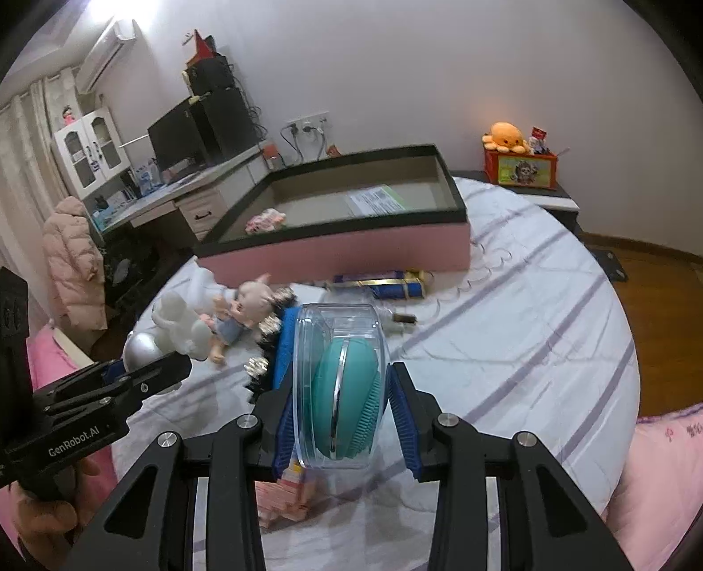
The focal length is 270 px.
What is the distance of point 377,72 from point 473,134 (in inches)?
21.31

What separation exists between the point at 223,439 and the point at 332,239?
19.1 centimetres

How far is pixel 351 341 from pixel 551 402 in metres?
0.134

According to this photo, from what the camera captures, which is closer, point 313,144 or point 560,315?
point 560,315

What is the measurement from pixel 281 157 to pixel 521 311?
1.495m

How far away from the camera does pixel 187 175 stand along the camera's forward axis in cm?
131.5

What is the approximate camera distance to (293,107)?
1.208 m

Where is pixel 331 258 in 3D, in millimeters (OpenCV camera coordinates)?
(-18, -25, 246)

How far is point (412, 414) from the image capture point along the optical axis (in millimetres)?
76

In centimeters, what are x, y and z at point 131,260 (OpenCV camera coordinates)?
(-156.8, -20.8, 149.2)

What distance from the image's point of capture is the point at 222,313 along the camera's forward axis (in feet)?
0.708

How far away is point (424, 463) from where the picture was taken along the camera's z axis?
60mm

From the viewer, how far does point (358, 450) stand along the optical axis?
0.091m

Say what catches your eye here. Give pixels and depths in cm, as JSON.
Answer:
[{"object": "box", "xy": [351, 259], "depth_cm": 24.4}, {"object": "toy", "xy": [265, 220], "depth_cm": 34.4}, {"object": "flat packet", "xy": [377, 200], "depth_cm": 28.7}, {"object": "desk", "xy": [182, 193], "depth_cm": 106.2}, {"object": "doll", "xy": [244, 308], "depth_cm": 21.2}, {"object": "carton", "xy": [382, 282], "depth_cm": 21.9}]

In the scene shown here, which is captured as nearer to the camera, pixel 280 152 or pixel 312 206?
pixel 312 206

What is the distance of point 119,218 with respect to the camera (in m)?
1.403

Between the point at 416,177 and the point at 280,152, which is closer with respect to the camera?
the point at 416,177

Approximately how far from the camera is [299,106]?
3.925ft
